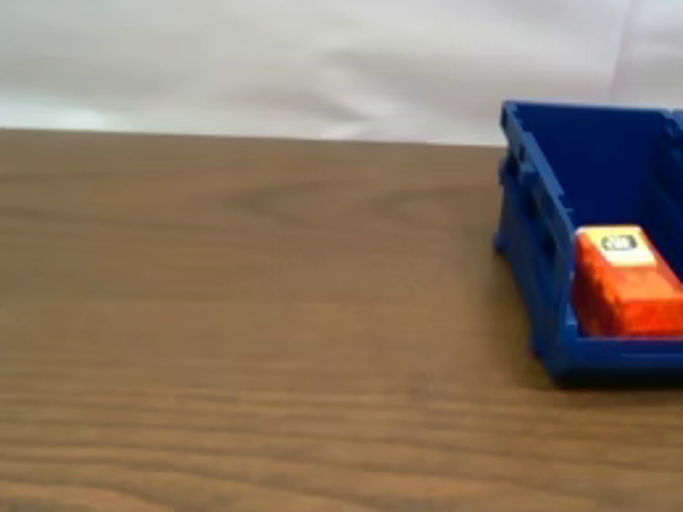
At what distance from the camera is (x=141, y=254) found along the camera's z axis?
0.481m

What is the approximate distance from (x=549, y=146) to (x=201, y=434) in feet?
0.837

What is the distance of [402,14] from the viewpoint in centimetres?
57.6

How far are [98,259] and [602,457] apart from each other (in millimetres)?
283

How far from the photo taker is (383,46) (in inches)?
23.12

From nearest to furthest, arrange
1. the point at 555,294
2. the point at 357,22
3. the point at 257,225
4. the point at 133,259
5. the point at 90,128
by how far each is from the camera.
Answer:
the point at 555,294
the point at 133,259
the point at 257,225
the point at 357,22
the point at 90,128

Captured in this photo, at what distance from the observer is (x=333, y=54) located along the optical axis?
591 mm

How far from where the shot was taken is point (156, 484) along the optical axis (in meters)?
0.335

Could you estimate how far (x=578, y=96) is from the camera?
1.977ft

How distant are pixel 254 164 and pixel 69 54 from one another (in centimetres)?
14.5

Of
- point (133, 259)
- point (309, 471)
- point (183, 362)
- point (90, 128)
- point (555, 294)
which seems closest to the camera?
point (309, 471)

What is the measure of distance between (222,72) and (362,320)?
24.6 cm

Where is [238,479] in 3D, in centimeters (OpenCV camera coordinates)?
(-3.9, 8.7, 33.7)

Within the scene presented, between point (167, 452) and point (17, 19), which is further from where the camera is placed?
point (17, 19)

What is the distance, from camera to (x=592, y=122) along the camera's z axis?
0.477 m

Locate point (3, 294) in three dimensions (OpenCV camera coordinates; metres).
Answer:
(-0.169, 0.019, 0.444)

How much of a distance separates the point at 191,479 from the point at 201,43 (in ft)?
1.127

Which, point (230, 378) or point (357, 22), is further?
point (357, 22)

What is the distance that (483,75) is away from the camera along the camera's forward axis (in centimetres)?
59.6

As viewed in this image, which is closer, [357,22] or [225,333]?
[225,333]

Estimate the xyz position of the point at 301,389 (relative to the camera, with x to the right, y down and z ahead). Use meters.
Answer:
(-0.017, 0.060, 0.385)

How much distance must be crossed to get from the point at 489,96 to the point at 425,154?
6.1cm

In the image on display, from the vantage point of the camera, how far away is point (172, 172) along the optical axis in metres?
0.569
